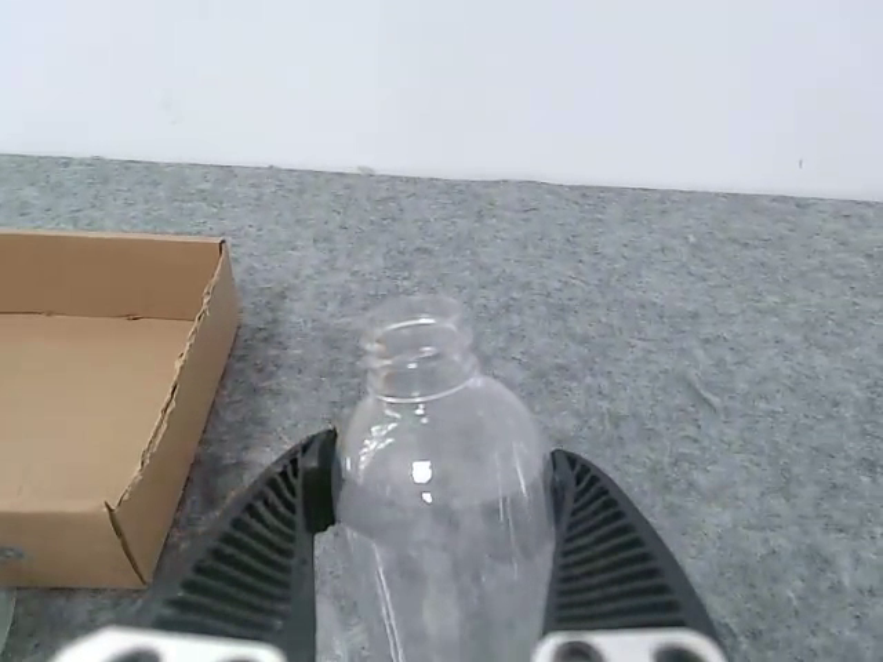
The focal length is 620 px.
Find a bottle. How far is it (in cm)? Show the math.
Position in the image: (446, 499)
Opposite edges: (342, 479), (549, 479)
Size in pixels = 549 - 342 = 207 px
Actual size: about 4.0 cm
Distance = focal length * actual size / size in pixels = 620 * 4.0 / 207 = 12.0 cm
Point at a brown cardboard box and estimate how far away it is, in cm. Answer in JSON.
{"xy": [117, 323], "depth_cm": 32.7}
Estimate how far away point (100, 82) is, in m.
0.421
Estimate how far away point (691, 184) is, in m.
0.475
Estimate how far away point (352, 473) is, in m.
0.120
